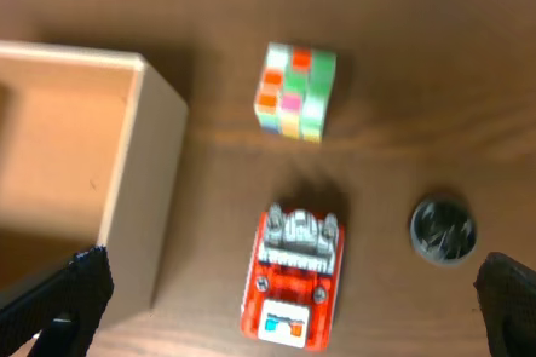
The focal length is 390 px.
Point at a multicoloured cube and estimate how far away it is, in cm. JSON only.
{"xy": [299, 70], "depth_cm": 31.3}
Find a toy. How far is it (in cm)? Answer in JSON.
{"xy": [290, 289], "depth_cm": 26.7}
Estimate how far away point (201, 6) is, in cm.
39.8
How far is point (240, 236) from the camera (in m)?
0.340
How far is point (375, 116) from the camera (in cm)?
35.9
